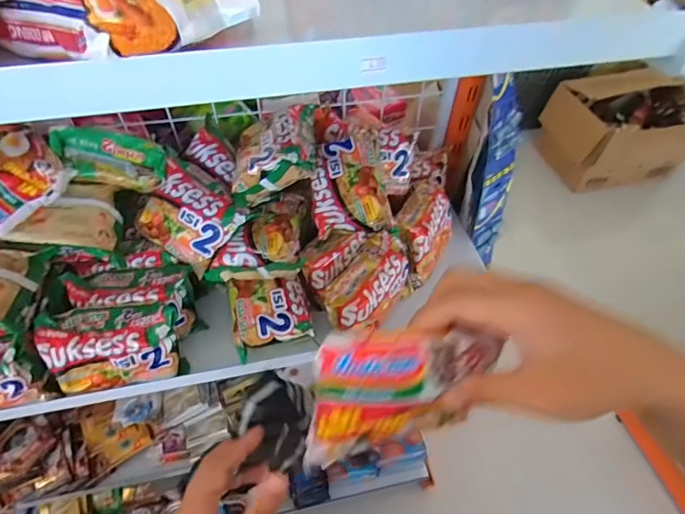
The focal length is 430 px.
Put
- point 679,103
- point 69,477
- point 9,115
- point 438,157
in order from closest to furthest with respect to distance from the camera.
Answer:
point 9,115
point 438,157
point 69,477
point 679,103

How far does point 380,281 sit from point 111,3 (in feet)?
1.294

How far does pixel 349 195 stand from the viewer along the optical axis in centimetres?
54.3

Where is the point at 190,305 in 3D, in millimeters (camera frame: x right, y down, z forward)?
(-202, 64, 567)

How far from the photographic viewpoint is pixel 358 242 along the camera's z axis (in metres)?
0.580

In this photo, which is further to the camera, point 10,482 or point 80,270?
point 10,482

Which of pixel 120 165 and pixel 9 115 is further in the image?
pixel 120 165

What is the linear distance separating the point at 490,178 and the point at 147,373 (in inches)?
21.87

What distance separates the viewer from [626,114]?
6.907 ft

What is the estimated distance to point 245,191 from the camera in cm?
55.1

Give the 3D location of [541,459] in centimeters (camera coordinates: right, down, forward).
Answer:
(73.8, 74.9, 157.9)

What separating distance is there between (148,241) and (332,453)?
41.0 cm

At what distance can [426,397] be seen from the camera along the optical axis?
10.11 inches

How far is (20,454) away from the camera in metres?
0.773

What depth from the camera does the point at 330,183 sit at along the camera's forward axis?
554 mm

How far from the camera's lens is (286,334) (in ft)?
1.762

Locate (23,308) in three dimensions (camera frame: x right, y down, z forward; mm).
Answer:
(-357, 58, 477)

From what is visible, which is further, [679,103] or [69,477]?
[679,103]

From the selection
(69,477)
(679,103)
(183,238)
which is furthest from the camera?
(679,103)

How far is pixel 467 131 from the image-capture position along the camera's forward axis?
68.8cm

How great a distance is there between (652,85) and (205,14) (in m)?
2.369

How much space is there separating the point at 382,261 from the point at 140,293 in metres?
0.301

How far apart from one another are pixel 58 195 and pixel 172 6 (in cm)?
35.9
